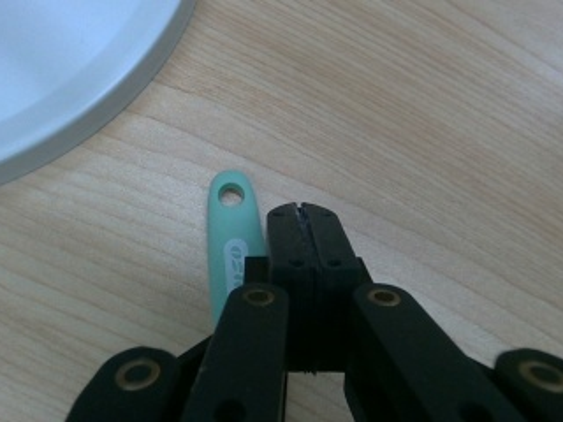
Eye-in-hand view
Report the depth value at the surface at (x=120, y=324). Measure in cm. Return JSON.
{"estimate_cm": 11.3}
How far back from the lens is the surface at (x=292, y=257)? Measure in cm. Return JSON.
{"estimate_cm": 8.0}
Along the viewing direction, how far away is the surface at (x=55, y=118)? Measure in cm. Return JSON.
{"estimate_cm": 11.5}
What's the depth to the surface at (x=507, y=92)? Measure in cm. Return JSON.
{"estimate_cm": 14.5}
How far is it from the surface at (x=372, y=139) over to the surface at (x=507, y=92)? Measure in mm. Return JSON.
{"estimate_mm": 57}
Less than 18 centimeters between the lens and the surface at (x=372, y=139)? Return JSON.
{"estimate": true}
